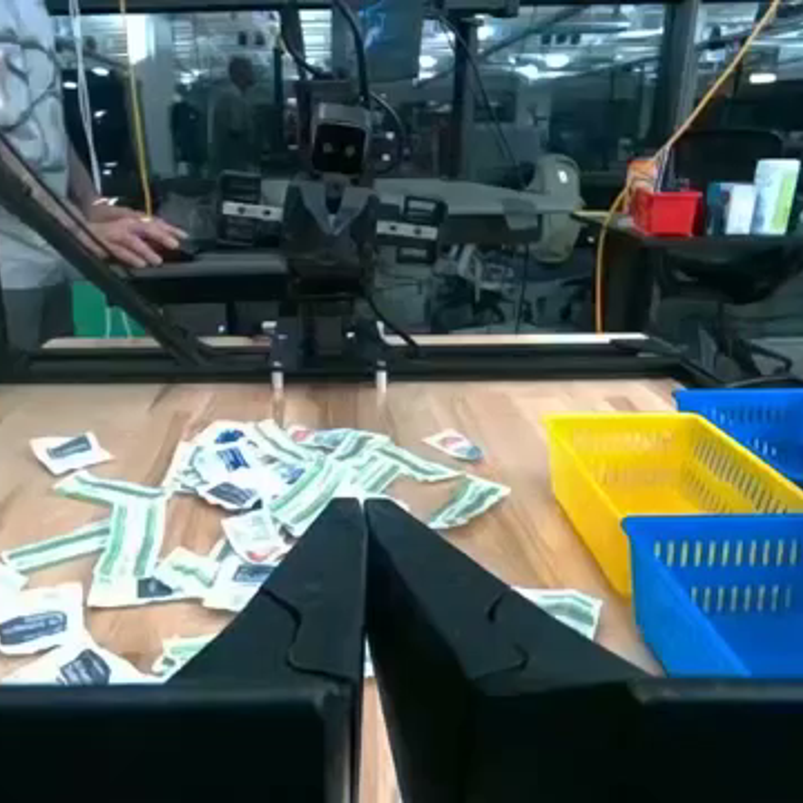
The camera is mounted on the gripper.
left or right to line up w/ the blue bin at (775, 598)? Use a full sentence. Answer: Compared with the jaws, the blue bin at (775, 598) is off to the right.
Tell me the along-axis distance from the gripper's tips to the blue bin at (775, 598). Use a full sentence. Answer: Along where the gripper points, the separation between its tips and the blue bin at (775, 598) is 0.22 metres.
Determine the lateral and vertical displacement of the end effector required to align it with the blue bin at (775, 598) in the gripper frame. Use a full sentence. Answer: To center the blue bin at (775, 598) on the tool axis, the gripper moves 0.24 metres right and 0.17 metres down.
